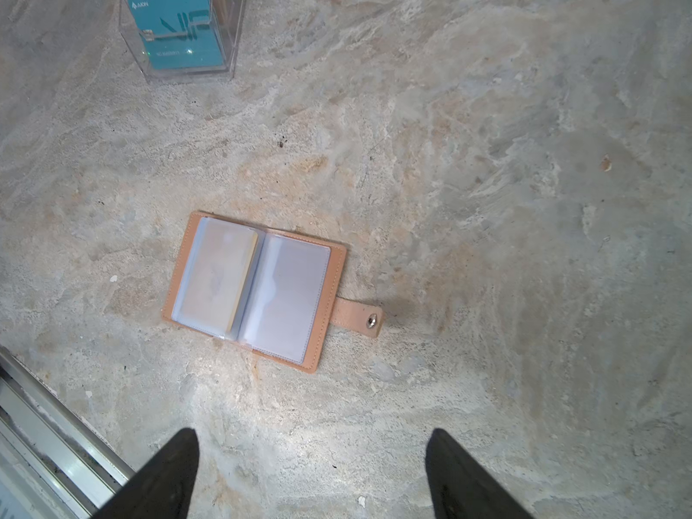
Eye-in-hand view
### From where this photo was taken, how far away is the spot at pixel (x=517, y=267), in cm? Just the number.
24.6

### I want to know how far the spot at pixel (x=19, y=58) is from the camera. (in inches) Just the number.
13.7

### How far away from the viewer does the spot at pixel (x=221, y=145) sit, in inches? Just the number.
11.5

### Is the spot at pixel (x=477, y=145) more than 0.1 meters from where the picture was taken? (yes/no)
yes

